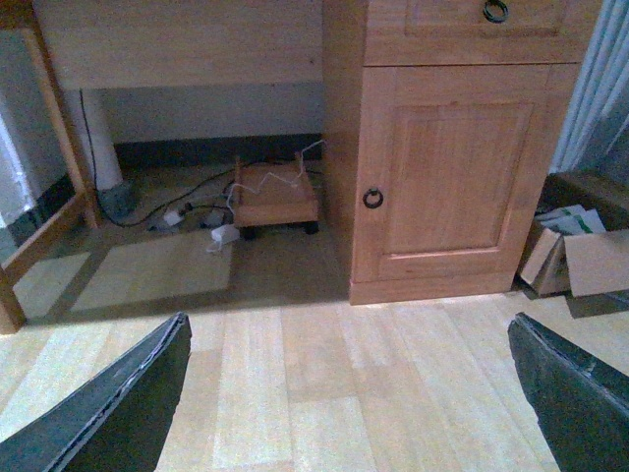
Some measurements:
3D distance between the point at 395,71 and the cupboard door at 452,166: 231mm
